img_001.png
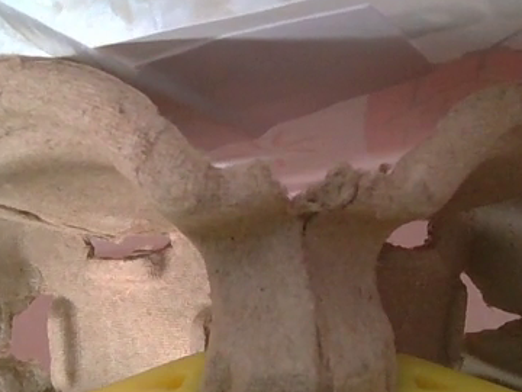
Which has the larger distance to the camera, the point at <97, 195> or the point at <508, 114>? The point at <97, 195> is the farther one.
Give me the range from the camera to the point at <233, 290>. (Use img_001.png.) Estimated at 7.2 cm.
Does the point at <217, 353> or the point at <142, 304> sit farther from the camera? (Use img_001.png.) The point at <142, 304> is further.
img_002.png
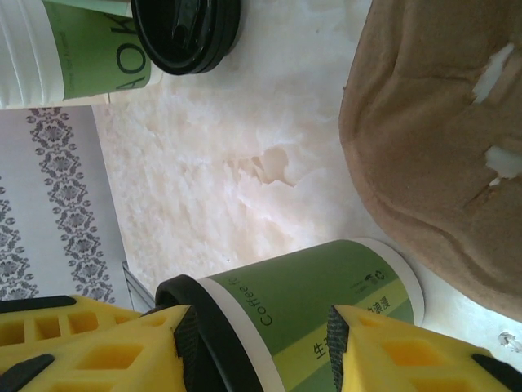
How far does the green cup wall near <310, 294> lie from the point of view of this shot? Maybe 12.7 cm.
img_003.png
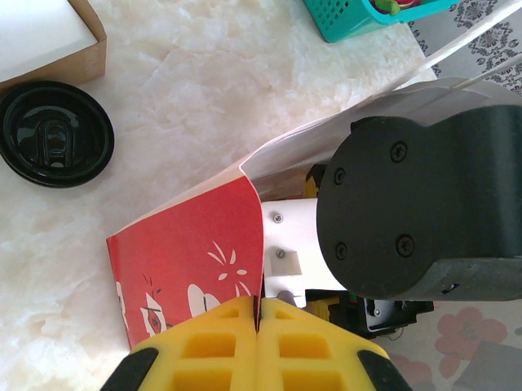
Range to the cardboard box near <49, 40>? About 28.3 cm from the camera.
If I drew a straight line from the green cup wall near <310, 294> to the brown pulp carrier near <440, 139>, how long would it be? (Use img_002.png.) ~8.2 cm
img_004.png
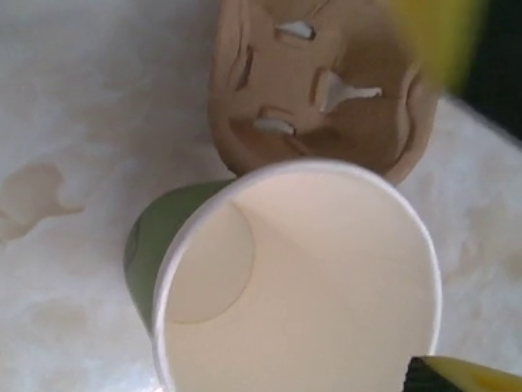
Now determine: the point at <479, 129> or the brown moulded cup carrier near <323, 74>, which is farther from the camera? The point at <479, 129> is the farther one.
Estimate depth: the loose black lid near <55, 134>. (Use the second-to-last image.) Roughly 28.3 cm.
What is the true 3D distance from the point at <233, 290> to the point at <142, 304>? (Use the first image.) 5.3 cm
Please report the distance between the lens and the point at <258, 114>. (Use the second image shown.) Maybe 22.6 cm.
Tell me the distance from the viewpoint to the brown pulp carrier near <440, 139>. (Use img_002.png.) Its depth is about 13.1 cm.
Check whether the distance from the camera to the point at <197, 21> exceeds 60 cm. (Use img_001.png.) No
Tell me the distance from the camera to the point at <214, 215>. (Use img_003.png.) I'd say 11.8 cm.
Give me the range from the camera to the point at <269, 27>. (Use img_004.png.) 26.2 cm or so.
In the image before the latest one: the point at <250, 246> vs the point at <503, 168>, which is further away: the point at <250, 246>
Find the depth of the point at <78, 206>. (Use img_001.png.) About 10.8 cm.
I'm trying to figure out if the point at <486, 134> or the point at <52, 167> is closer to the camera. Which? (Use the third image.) That would be the point at <486, 134>.
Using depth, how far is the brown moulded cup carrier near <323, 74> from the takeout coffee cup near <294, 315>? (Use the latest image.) About 11.9 cm.
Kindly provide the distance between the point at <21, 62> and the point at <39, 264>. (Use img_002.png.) Somewhere around 53.1 cm.
